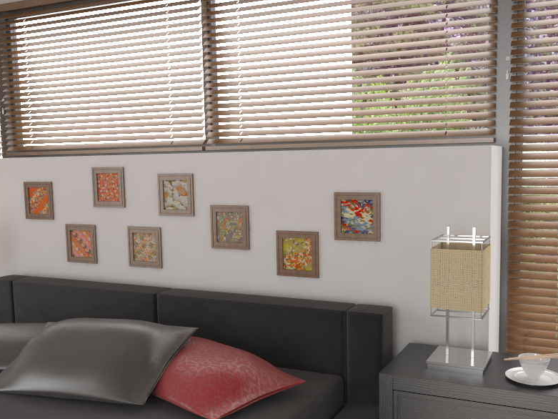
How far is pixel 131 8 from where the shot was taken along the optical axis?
137 inches

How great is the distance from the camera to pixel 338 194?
264 cm

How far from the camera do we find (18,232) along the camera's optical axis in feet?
11.5

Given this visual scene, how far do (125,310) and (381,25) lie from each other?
1.76 meters

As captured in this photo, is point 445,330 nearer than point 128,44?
Yes

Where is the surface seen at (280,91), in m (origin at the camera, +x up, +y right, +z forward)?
(0.58, 0.01, 3.11)

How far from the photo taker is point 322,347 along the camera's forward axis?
2.53 m

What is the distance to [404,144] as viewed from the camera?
278 centimetres

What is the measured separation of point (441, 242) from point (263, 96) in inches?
47.5

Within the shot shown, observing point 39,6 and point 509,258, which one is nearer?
point 509,258

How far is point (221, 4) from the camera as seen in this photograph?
3.15 meters

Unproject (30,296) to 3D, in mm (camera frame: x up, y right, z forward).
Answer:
(-444, -1268, 3252)

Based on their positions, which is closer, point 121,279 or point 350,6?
point 350,6

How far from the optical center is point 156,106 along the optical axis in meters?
3.45

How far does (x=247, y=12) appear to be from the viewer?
3162mm

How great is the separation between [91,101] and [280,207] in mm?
1437

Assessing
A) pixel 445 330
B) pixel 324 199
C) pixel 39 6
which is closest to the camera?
pixel 445 330

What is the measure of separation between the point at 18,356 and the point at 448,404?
1627 millimetres

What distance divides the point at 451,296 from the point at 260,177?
1033mm

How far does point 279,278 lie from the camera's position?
2807 millimetres

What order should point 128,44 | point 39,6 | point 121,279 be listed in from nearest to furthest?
point 121,279 → point 128,44 → point 39,6

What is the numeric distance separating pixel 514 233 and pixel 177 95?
1.79 meters

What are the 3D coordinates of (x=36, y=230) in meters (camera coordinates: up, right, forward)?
(-0.12, -1.31, 3.46)
